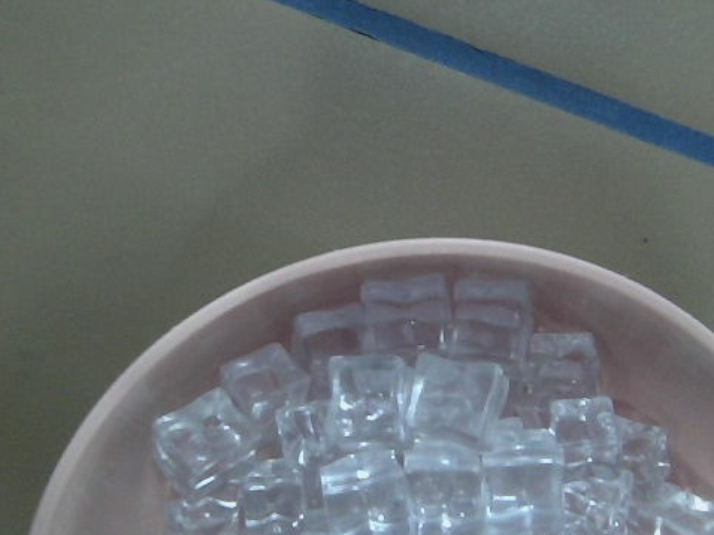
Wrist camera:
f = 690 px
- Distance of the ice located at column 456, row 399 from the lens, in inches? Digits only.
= 7.8
